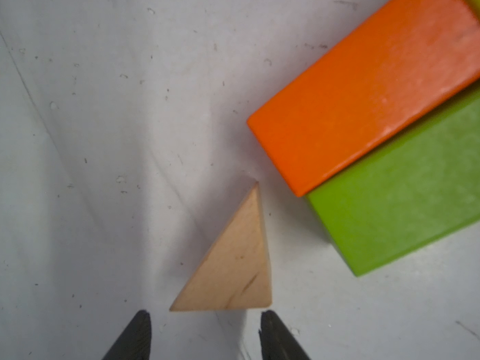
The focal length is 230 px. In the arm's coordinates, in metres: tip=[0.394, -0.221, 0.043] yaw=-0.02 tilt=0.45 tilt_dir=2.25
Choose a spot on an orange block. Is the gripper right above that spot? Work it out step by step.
Orange block: at (422, 48)
Going straight down, the gripper lands at: (221, 293)
Offset right in the picture ~ 0.061 m
Offset up in the picture ~ 0.090 m
Picture right, in the arm's axes = (cos(yaw), sin(yaw)) = (cos(-0.02), sin(-0.02)) = (1.000, -0.020)
Picture up, in the arm's axes = (-sin(yaw), cos(yaw)) = (0.020, 1.000)
Move = offset right * picture right + offset up * picture up = 0.061 * (1.000, -0.020) + 0.090 * (0.020, 1.000) = (0.063, 0.089) m
New position = tip + move = (0.394, -0.221) + (0.063, 0.089) = (0.457, -0.132) m
Length of the move = sqrt(0.063**2 + 0.089**2) = 0.109 m
Lined up (within 0.02 m)? 0.109 >= 0.02, so no
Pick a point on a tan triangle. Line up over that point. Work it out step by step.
Tan triangle: at (228, 282)
Going straight down, the gripper lands at: (221, 293)
Offset right in the picture ~ 0.010 m
Offset up in the picture ~ 0.021 m
Picture right, in the arm's axes = (cos(yaw), sin(yaw)) = (cos(-0.02), sin(-0.02)) = (1.000, -0.020)
Picture up, in the arm's axes = (-sin(yaw), cos(yaw)) = (0.020, 1.000)
Move = offset right * picture right + offset up * picture up = 0.010 * (1.000, -0.020) + 0.021 * (0.020, 1.000) = (0.010, 0.021) m
New position = tip + move = (0.394, -0.221) + (0.010, 0.021) = (0.404, -0.200) m
Length of the move = sqrt(0.010**2 + 0.021**2) = 0.023 m
Lined up to begin with (within 0.02 m)? 0.023 >= 0.02, so no
